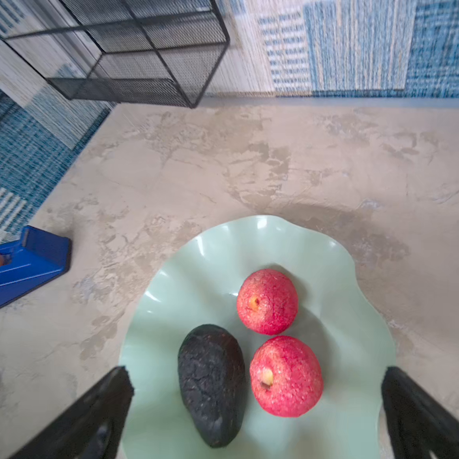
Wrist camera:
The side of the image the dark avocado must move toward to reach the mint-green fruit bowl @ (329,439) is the right.
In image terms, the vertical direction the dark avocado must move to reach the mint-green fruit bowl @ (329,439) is down.
